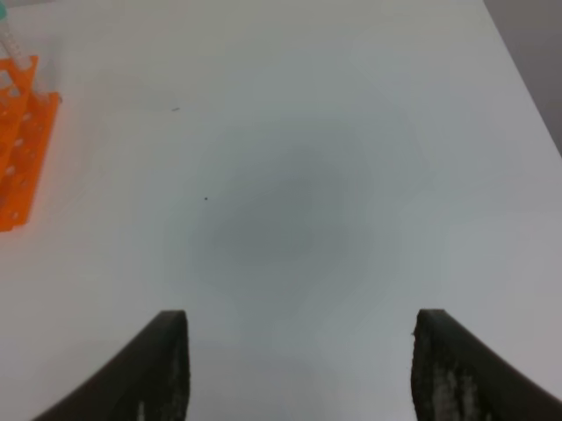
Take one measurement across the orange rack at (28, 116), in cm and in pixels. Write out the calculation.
Real size ≈ 14.2 cm
Edges: (29, 67), (29, 213)
Size in the image = 213 − 67 = 146 px
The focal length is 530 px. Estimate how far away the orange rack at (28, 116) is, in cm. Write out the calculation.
Distance from the camera = focal length × real size / size in the image = 530 × 14.2 / 146 = 51.5 cm
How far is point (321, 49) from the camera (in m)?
0.581
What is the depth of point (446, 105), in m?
0.519
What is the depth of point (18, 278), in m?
0.438
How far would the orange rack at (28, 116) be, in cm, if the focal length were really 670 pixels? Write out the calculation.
Distance from the camera = focal length × real size / size in the image = 670 × 14.2 / 146 = 65.2 cm
